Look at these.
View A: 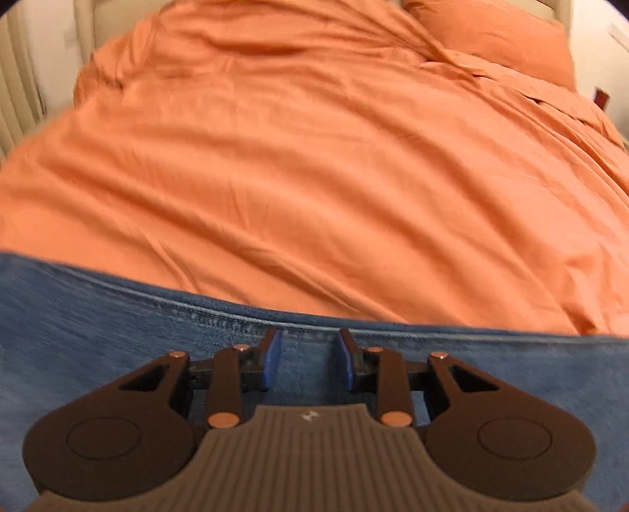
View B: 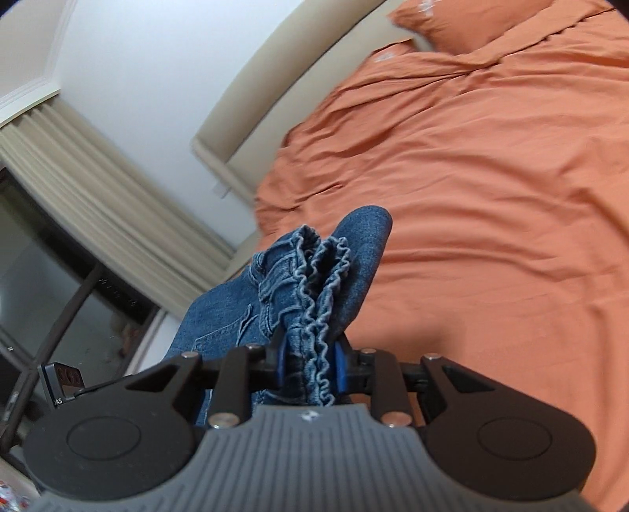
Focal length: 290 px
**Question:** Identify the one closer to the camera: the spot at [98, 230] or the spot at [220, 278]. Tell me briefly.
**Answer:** The spot at [98, 230] is nearer.

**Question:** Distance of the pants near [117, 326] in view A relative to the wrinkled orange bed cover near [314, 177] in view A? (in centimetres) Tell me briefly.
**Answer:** About 20.0 cm apart.

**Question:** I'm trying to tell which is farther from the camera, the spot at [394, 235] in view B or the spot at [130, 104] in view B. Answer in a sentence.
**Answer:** The spot at [130, 104] in view B is the farther one.

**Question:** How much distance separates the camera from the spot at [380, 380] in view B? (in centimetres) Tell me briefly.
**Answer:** 7.6 cm, roughly.

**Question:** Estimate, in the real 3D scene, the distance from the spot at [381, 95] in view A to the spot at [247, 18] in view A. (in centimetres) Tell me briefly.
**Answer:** 42.3 cm

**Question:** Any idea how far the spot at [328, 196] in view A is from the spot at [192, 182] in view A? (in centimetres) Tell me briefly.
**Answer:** roughly 12.6 cm

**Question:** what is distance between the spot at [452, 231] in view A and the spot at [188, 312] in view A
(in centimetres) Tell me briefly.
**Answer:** roughly 19.8 cm

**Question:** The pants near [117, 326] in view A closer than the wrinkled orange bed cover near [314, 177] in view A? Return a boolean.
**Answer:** True

